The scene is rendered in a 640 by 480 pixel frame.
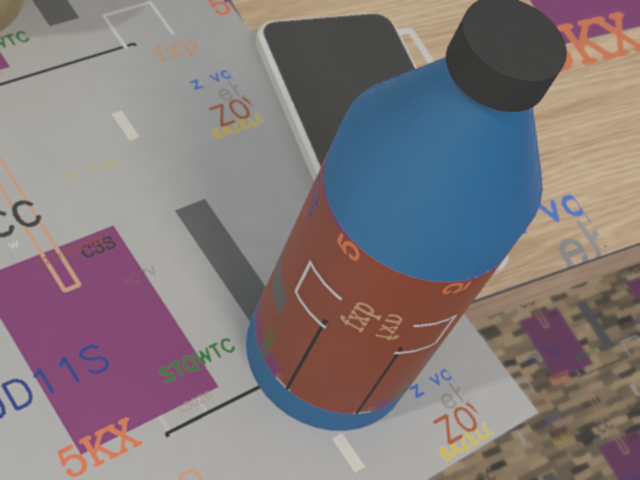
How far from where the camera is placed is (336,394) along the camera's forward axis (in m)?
0.42

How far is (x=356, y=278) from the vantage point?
0.37 m

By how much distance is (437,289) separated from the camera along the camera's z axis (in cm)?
36.7

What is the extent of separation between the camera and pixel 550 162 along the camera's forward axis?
55.5 centimetres

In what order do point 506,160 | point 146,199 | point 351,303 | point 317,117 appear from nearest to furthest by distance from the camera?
point 506,160 → point 351,303 → point 146,199 → point 317,117

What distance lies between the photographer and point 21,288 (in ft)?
1.46

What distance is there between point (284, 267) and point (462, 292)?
67 mm

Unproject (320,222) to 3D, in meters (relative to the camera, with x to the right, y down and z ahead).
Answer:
(0.000, -0.005, 0.375)

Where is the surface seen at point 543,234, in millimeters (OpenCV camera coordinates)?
(98, -2, 530)

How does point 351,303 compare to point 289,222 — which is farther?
point 289,222

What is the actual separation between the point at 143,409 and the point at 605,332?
122.9cm

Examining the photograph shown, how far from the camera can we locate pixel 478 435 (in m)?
0.46

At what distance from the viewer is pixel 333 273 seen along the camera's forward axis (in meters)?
0.38

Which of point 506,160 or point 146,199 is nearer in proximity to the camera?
point 506,160

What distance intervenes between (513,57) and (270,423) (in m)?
0.18

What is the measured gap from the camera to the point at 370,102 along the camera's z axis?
14.09 inches

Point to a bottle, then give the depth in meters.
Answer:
[406, 221], 0.345 meters

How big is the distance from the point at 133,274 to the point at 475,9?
7.56 inches
